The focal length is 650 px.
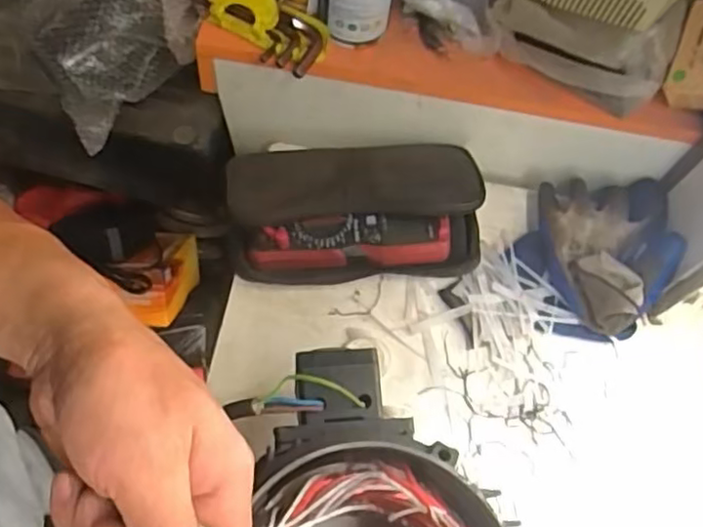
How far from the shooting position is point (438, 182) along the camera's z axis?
59.8 centimetres

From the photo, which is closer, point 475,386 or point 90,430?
point 90,430

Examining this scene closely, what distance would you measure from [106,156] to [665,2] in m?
0.572

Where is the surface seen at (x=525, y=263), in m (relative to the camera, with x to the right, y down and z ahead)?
(0.169, 0.000, 0.636)

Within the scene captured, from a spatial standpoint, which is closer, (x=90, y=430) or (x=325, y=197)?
(x=90, y=430)

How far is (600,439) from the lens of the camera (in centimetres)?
58.3

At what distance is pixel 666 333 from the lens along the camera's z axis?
62.8cm

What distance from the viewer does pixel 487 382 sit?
589mm

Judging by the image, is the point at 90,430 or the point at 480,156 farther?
the point at 480,156

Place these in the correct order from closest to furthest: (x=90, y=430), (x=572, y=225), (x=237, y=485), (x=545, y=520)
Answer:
1. (x=90, y=430)
2. (x=237, y=485)
3. (x=545, y=520)
4. (x=572, y=225)

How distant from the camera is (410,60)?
23.80 inches

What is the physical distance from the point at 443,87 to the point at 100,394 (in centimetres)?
46.3

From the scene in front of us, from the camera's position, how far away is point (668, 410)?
60.2cm

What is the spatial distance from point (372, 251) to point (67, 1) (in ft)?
1.234

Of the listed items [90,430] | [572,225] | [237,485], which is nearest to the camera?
[90,430]

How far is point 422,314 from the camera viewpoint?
611mm

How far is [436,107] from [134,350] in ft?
1.468

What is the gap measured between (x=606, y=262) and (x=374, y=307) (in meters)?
0.217

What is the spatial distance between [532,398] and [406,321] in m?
0.130

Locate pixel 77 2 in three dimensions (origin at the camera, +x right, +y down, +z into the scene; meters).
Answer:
(-0.258, -0.246, 0.601)

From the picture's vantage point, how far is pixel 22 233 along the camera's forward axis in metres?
0.274

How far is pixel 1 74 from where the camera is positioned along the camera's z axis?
690mm

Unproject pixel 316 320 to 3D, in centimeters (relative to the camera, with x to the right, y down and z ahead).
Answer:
(-3.3, 5.3, 60.7)
